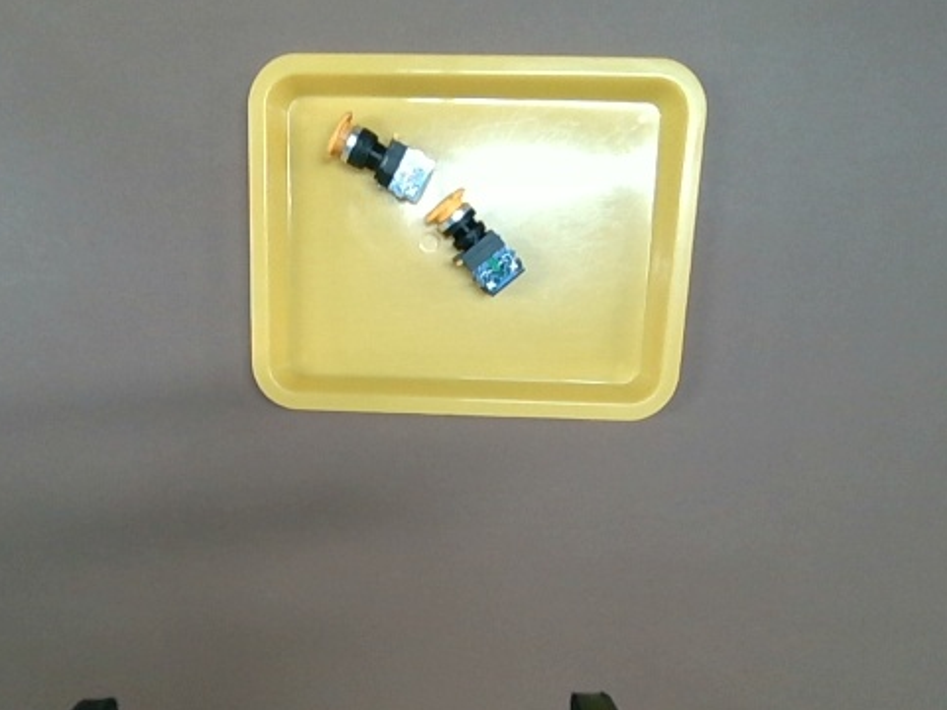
How wide does the yellow tray measure? (Unit: centimeters) Format: JSON
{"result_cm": 33.5}

